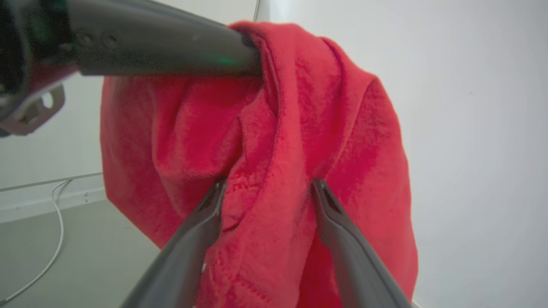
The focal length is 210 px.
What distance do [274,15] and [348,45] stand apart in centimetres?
38.3

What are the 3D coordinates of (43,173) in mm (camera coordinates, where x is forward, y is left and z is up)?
(531, 610, -9)

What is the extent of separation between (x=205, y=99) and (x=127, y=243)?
0.608m

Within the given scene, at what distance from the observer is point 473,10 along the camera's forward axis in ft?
1.350

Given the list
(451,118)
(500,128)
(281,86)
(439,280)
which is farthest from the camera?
(439,280)

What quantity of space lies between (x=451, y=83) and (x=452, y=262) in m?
0.451

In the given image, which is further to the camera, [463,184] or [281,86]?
[463,184]

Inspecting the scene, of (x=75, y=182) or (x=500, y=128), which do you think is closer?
(x=500, y=128)

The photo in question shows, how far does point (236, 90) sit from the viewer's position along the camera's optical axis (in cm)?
9.7

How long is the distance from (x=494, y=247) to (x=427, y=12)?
57.4cm

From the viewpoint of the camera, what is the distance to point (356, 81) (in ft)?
0.317

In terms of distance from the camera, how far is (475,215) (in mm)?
476

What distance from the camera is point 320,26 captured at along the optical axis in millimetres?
704

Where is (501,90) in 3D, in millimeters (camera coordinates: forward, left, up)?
(404, -475, 164)

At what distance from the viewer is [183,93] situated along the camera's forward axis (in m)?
0.093

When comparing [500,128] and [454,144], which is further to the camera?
[454,144]

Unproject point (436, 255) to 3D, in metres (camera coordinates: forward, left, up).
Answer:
(0.557, -0.450, -0.234)

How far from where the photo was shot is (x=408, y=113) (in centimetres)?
55.1

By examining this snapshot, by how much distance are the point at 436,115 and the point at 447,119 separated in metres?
0.027

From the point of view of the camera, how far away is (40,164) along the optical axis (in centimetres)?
51.5

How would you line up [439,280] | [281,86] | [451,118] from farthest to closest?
[439,280] → [451,118] → [281,86]

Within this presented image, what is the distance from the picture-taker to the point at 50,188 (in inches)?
21.91

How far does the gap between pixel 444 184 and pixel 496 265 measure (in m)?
0.217
